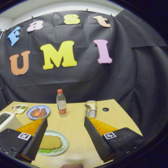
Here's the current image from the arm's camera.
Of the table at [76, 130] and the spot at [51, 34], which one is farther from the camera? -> the spot at [51, 34]
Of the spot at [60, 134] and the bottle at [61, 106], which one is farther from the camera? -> the bottle at [61, 106]
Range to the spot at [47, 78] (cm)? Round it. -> about 73 cm
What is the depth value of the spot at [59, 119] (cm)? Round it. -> about 46 cm
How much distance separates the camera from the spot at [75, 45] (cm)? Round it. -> about 68 cm
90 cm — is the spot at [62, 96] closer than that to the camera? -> yes
